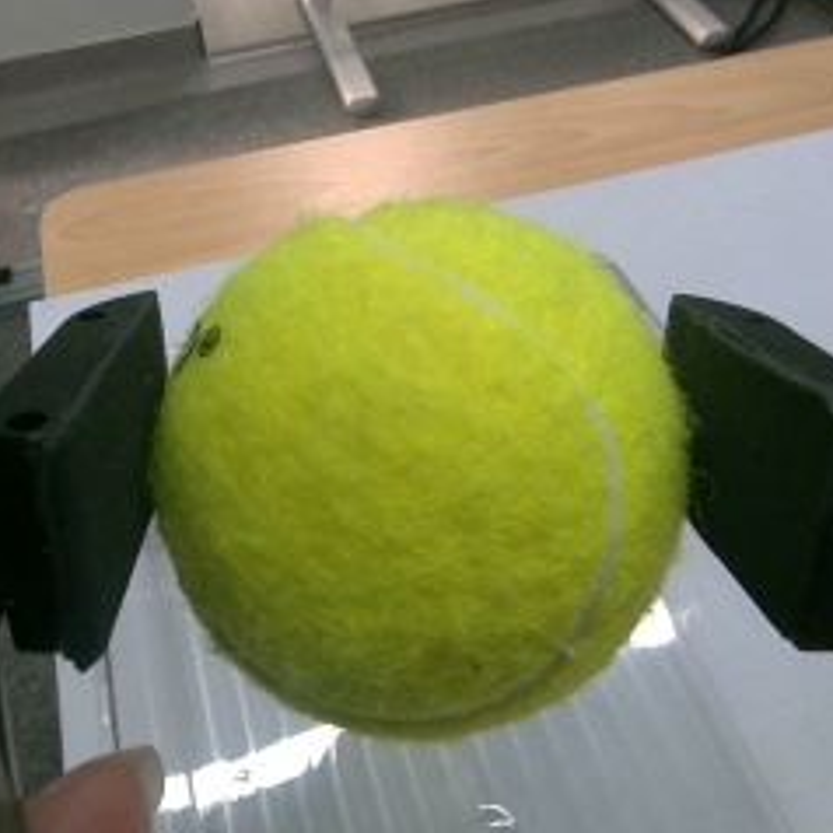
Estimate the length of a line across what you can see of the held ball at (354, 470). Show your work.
Actual size ≈ 6.8 cm
Endpoints: (155, 470), (687, 470)
Apparent size = 687 − 155 = 532 px
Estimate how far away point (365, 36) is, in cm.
169.9
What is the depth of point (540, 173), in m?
0.398
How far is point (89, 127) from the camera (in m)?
1.539
